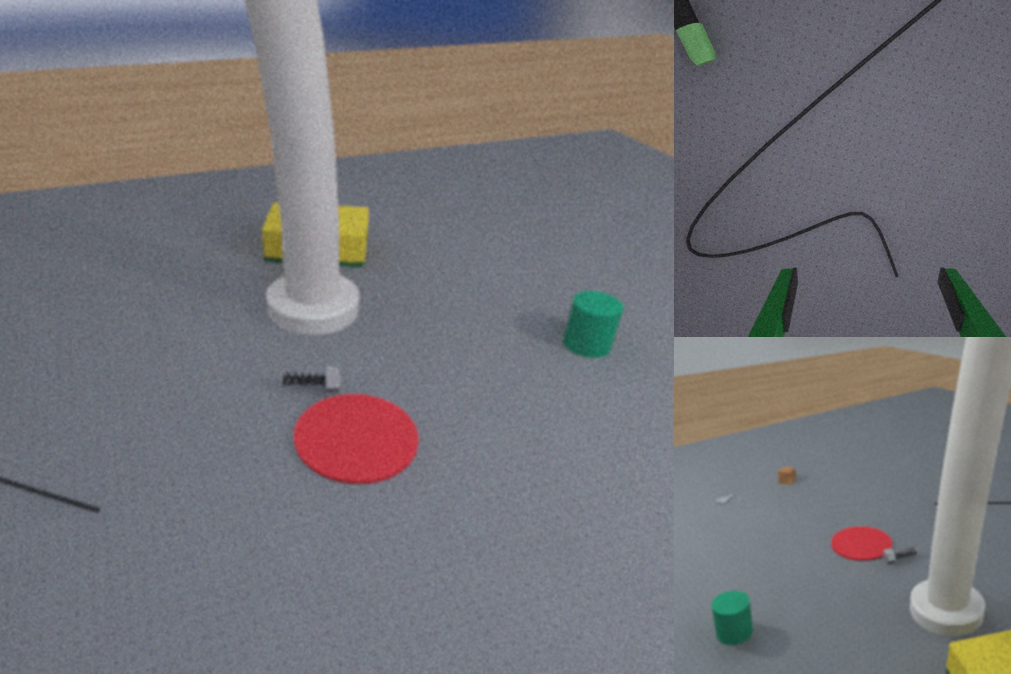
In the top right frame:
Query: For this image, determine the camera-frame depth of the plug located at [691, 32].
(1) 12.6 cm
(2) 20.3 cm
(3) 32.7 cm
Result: 2
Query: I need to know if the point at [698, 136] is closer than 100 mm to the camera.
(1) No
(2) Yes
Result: 1
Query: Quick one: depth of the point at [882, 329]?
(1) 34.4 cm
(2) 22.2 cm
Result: 1
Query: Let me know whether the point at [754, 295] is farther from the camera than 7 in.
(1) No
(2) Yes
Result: 2
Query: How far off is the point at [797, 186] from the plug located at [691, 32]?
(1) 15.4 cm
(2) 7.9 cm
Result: 1
